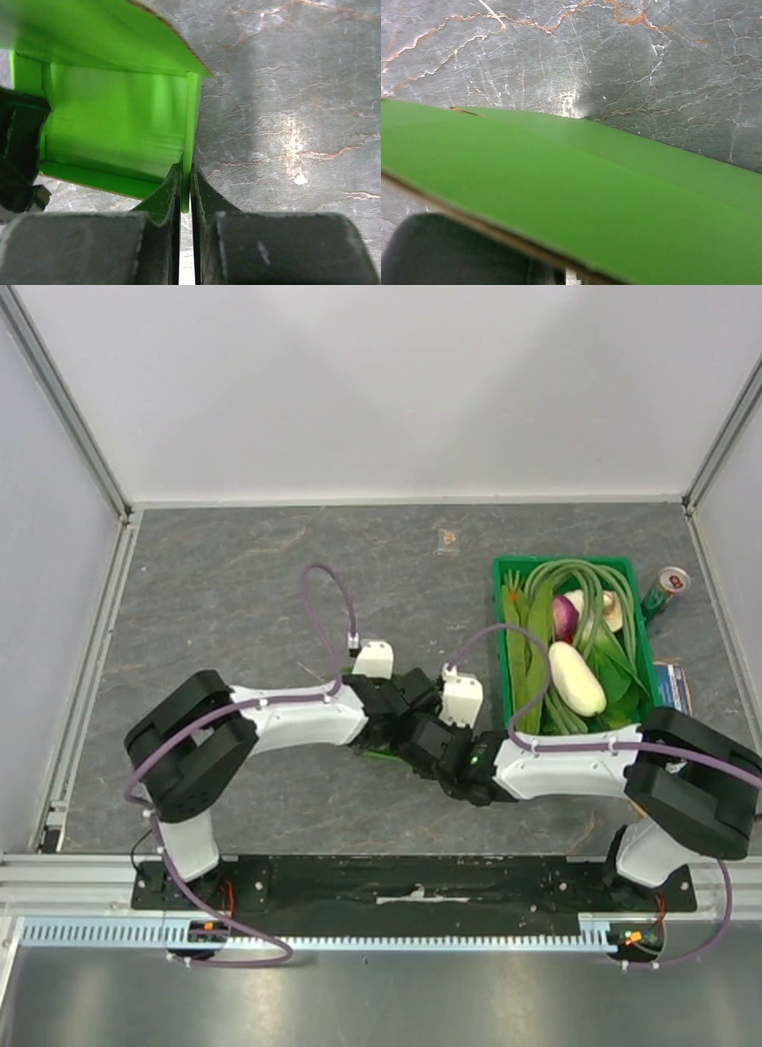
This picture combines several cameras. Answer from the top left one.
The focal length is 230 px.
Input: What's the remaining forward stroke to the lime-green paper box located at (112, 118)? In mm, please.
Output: around 35 mm
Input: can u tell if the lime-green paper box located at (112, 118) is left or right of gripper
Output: left
